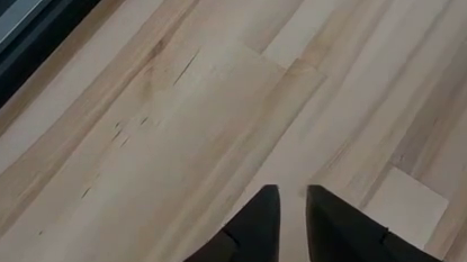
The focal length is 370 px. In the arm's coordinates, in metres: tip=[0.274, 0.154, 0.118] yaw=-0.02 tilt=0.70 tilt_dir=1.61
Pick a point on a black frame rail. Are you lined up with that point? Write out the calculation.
Black frame rail: pixel (3, 61)
Going straight down, the gripper lands at: (292, 241)
Gap right in the picture ≈ -0.197 m
Gap up in the picture ≈ 0.120 m
Picture right, in the arm's axes = (cos(yaw), sin(yaw)) = (cos(-0.02), sin(-0.02)) = (1.000, -0.020)
Picture up, in the arm's axes = (-sin(yaw), cos(yaw)) = (0.020, 1.000)
Move = gap right · picture right + gap up · picture up = -0.197 · (1.000, -0.020) + 0.120 · (0.020, 1.000) = (-0.195, 0.124) m
New position = tip + move = (0.274, 0.154) + (-0.195, 0.124) = (0.079, 0.278) m
Distance to move = √((-0.195)² + 0.124²) = 0.231 m
Lined up (within 0.02 m)? 0.231 ≥ 0.02, so no
